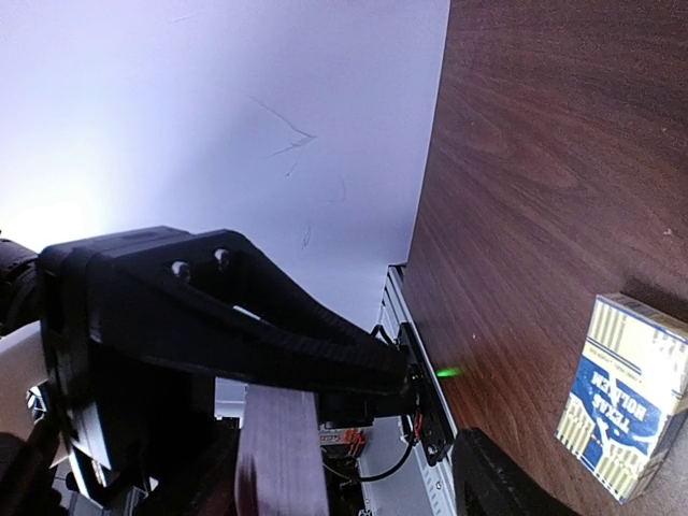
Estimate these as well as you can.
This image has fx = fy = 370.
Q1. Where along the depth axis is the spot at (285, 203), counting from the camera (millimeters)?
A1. approximately 512 millimeters

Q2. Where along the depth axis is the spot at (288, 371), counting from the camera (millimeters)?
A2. approximately 79 millimeters

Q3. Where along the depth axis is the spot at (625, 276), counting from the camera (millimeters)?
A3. approximately 156 millimeters

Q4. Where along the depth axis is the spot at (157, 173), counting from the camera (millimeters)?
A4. approximately 459 millimeters

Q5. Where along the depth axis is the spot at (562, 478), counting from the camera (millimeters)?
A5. approximately 183 millimeters

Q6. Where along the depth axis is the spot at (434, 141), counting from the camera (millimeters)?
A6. approximately 414 millimeters

